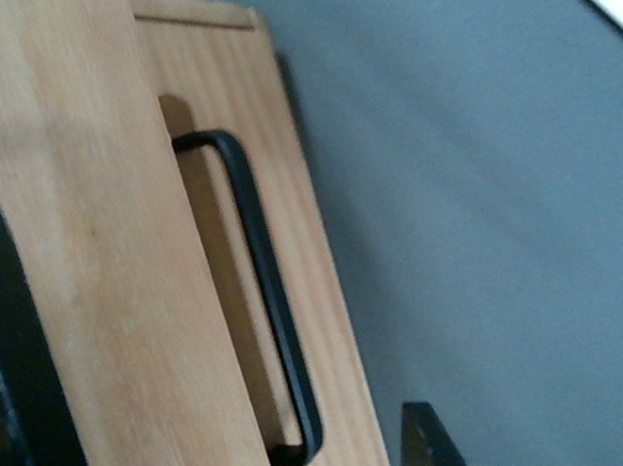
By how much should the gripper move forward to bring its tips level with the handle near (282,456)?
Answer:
Around 10.8cm forward.
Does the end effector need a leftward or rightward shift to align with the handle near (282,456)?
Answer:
Easy: right.
